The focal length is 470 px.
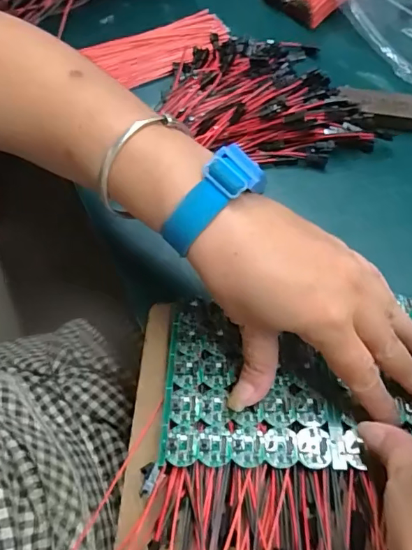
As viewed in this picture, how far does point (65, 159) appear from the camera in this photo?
0.922 feet

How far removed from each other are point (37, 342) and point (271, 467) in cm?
28.6

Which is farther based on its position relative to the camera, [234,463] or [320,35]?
[320,35]

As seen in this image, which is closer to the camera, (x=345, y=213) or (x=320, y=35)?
(x=345, y=213)

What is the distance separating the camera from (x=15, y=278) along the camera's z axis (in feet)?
4.54

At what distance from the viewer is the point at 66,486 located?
0.34 meters

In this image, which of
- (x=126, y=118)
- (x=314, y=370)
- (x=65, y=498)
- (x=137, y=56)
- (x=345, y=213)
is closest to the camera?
(x=126, y=118)

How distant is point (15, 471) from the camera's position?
33.4 cm

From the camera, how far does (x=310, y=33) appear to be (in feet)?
1.61

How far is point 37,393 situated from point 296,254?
267mm

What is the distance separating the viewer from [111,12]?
1.798 ft

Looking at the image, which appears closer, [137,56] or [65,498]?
[65,498]

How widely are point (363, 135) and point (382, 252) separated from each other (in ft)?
0.35

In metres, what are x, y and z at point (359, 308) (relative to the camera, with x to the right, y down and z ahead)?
(0.080, 0.016, 0.245)

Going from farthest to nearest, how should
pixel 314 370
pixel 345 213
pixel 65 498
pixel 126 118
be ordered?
1. pixel 345 213
2. pixel 65 498
3. pixel 314 370
4. pixel 126 118

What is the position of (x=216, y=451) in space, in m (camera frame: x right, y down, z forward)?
(0.007, 0.098, 0.277)

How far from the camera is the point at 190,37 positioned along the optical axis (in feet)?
1.56

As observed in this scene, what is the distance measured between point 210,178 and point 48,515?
235 mm

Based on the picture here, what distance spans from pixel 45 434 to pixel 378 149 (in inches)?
13.66

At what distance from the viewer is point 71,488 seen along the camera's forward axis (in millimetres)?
340

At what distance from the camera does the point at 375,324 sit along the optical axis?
0.836ft

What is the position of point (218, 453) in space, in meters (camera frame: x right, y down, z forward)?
(0.008, 0.099, 0.277)

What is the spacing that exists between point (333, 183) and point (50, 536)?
0.32 metres
